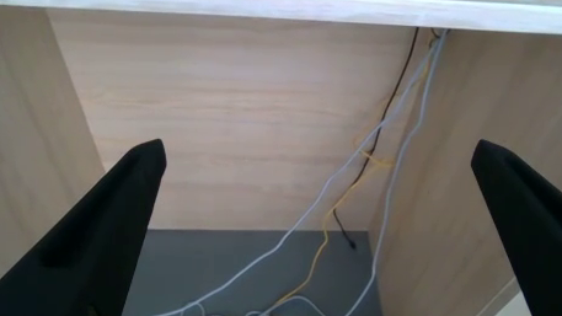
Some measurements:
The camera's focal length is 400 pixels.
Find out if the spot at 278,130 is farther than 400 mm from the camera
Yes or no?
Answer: Yes
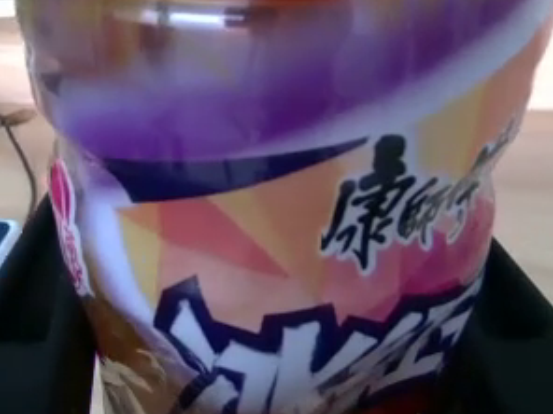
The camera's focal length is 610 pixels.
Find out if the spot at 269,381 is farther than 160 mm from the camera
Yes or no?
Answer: No
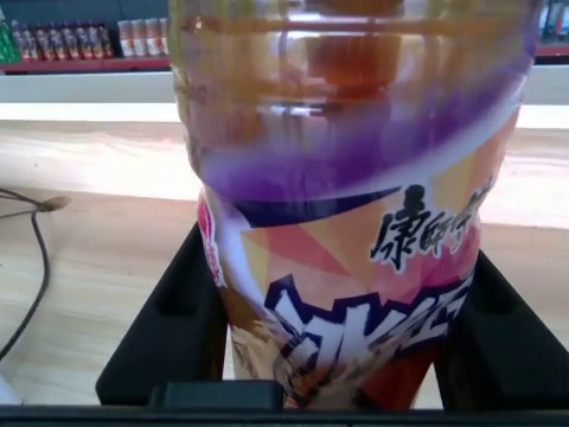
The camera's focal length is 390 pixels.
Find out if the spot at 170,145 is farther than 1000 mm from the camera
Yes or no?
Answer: No
